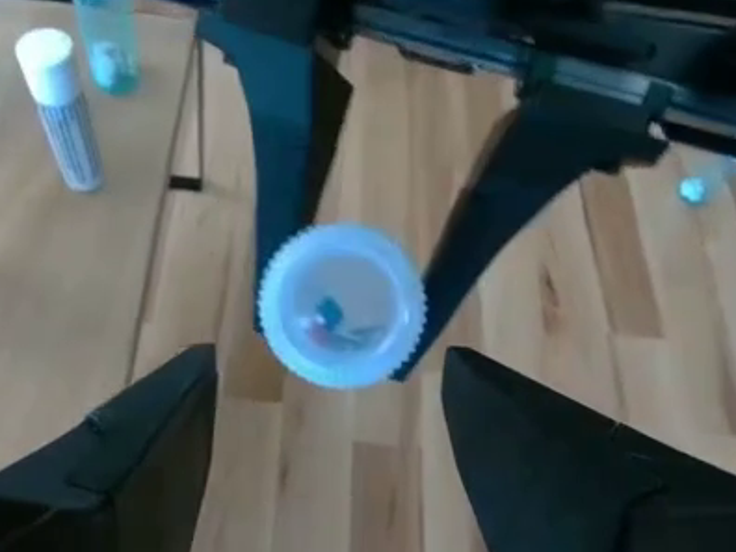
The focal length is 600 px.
<question>Pick the nearer of pixel (638, 281) and pixel (84, 210).</question>
<answer>pixel (84, 210)</answer>
<question>How far back from the lens is pixel (707, 329) (millimetres)? A rough figure will do.</question>
<answer>465 mm</answer>
<question>Distance of pixel (274, 12) from the lens (millimetres)? A rough figure will do.</question>
<answer>142 mm</answer>
<question>Tell which is farther away: pixel (396, 430) or pixel (545, 274).</question>
<answer>pixel (545, 274)</answer>
<question>Give me the range from the camera to pixel (246, 210). (Unit: millimetres) A rough figure will do.</question>
<answer>429 mm</answer>
